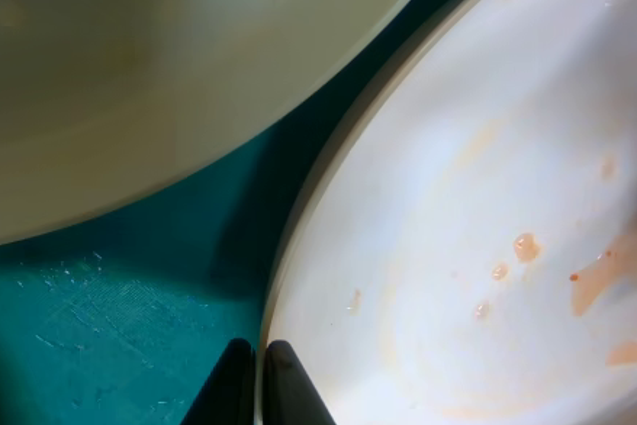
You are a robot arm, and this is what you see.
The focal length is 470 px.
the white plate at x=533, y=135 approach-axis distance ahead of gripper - 3 centimeters
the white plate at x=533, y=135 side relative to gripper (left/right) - Right
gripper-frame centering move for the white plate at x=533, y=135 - 7 centimeters to the right; 4 centimeters up
